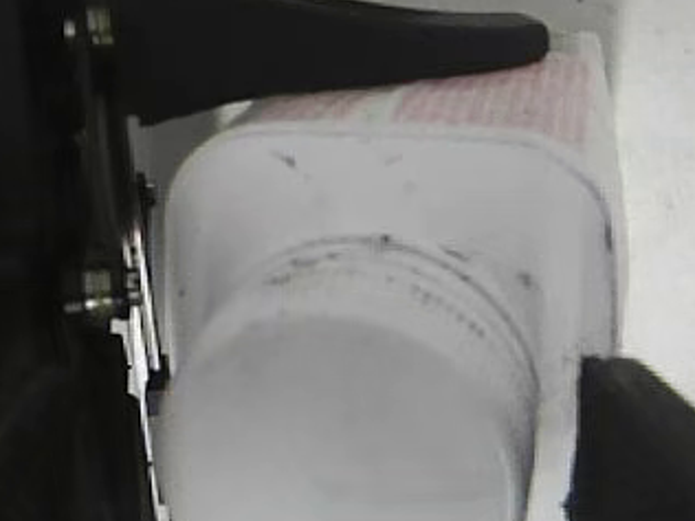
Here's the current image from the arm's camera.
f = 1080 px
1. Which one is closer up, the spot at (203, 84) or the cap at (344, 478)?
The cap at (344, 478)
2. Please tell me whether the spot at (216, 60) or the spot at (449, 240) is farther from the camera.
The spot at (216, 60)
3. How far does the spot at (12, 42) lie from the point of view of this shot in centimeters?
15.6 cm
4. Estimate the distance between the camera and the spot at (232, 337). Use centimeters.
10.9 cm
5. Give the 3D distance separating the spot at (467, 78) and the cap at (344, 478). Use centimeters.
7.8 cm
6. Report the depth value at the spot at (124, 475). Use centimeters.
19.0 cm
